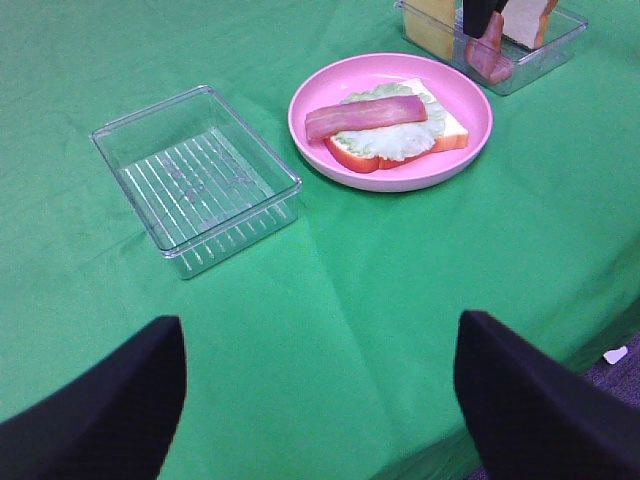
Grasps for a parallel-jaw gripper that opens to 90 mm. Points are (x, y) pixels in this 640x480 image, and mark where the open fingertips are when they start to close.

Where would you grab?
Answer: [[218, 149], [284, 151]]

